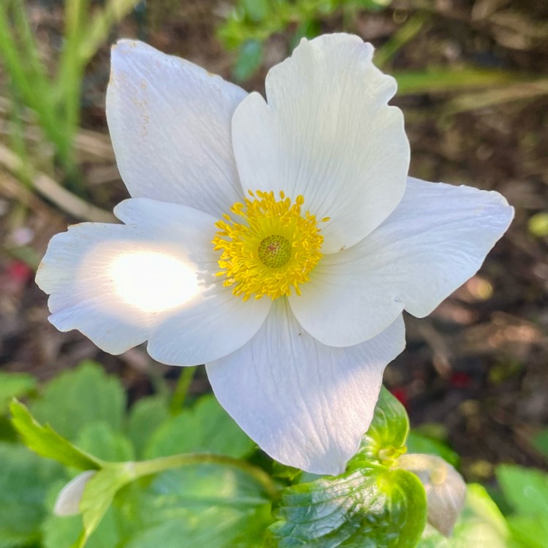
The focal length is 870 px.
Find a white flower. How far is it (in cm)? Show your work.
Pixel: (288, 250)
Edge pixels: (109, 126), (402, 337)
Apparent size = sqrt((402 - 109)**2 + (337 - 126)**2) = 361 px
Physical size ~ 6.0 cm
Depth = focal length * physical size / apparent size = 870 * 6.0 / 361 = 14.5 cm
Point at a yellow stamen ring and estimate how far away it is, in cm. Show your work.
Pixel: (267, 246)
Edge pixels: (229, 286), (304, 199)
Apparent size = sqrt((304 - 229)**2 + (286 - 199)**2) = 115 px
Physical size ~ 2.0 cm
Depth = focal length * physical size / apparent size = 870 * 2.0 / 115 = 15.1 cm
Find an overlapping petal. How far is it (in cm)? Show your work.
Pixel: (146, 286)
Edge pixels: (47, 253), (262, 321)
Apparent size = sqrt((262 - 47)**2 + (321 - 253)**2) = 225 px
Physical size ~ 3.8 cm
Depth = focal length * physical size / apparent size = 870 * 3.8 / 225 = 14.7 cm
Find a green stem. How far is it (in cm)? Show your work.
Pixel: (204, 459)
Edge pixels: (131, 463), (272, 479)
Apparent size = sqrt((272 - 131)**2 + (479 - 463)**2) = 142 px
Physical size ~ 2.5 cm
Depth = focal length * physical size / apparent size = 870 * 2.5 / 142 = 15.3 cm
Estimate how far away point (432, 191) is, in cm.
14.2
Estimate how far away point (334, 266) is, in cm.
15.2
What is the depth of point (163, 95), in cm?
14.8
